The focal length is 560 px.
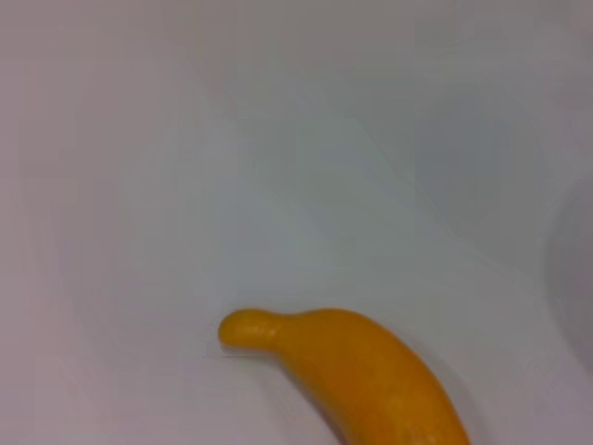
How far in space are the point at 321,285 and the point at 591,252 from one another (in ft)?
0.379

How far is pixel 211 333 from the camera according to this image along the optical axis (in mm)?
228

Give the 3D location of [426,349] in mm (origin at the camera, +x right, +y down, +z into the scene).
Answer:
(53, 48, 220)

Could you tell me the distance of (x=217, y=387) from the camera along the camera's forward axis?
0.215 metres

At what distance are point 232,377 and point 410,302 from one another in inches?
3.07

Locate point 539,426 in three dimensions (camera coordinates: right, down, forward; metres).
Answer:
(0.089, 0.072, 0.204)

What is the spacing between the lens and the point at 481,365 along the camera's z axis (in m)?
0.217

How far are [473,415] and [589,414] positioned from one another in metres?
0.042

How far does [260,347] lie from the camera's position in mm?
212

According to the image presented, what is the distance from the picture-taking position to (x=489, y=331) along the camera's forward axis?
0.224 meters

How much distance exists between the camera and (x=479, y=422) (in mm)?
205

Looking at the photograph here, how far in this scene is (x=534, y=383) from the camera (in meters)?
0.212

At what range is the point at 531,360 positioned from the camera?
0.712ft

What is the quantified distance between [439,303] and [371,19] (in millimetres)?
185

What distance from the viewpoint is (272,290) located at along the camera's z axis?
9.34 inches

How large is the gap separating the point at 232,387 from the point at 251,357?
0.044 ft

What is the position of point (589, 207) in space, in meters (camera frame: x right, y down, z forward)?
(0.134, -0.008, 0.255)
